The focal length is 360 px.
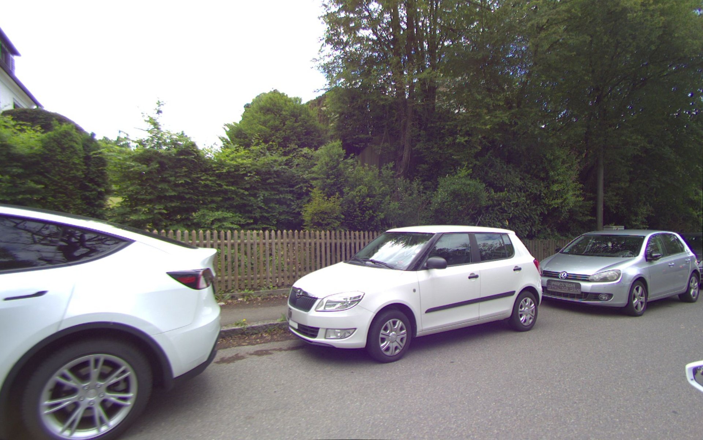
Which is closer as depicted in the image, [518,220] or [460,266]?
[460,266]

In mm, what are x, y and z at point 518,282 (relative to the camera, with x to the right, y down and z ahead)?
(2365, 833, 5185)

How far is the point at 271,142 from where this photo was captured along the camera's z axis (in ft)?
29.5

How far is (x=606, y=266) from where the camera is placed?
6.31 metres

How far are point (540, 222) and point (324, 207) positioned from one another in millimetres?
7518

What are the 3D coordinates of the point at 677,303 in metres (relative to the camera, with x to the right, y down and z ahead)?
(6.38, 1.53, 7.12)

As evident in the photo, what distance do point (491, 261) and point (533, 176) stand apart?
270 inches

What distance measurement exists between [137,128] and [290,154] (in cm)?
352

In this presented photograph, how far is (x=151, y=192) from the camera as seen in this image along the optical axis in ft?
22.5

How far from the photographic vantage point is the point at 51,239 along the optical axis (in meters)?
2.48

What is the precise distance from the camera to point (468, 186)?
28.7ft

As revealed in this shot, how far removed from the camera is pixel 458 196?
886 centimetres

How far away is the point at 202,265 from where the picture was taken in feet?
10.4

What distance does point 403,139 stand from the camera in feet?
32.0

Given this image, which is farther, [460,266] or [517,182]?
[517,182]

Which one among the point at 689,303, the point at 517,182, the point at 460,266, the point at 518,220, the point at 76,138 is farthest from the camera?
the point at 518,220

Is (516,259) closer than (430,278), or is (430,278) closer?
(430,278)

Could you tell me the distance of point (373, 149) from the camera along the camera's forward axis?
10438 mm

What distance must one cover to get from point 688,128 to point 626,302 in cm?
1113

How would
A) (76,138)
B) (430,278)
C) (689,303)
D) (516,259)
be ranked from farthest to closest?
1. (689,303)
2. (76,138)
3. (516,259)
4. (430,278)

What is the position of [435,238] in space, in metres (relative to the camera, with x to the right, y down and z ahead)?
(1.03, 0.20, 4.58)

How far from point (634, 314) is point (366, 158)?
22.9ft

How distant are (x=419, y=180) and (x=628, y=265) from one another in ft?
17.9
